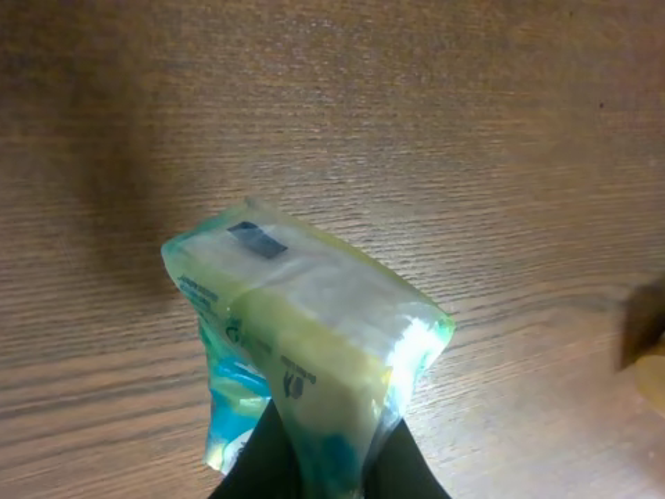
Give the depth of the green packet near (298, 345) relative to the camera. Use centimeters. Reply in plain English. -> In camera coordinates, the green packet near (298, 345) has a depth of 7.2 centimeters.
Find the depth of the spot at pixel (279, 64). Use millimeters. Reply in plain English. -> The depth of the spot at pixel (279, 64) is 135 millimeters.
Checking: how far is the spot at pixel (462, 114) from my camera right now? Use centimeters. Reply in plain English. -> In camera coordinates, the spot at pixel (462, 114) has a depth of 16.9 centimeters.
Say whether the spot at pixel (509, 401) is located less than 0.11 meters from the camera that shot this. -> No.
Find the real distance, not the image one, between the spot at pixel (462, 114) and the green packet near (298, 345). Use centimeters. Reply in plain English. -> The distance separating the spot at pixel (462, 114) and the green packet near (298, 345) is roughly 12.9 centimeters.
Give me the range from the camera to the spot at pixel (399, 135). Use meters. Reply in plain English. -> The spot at pixel (399, 135) has a depth from the camera of 0.161 meters.
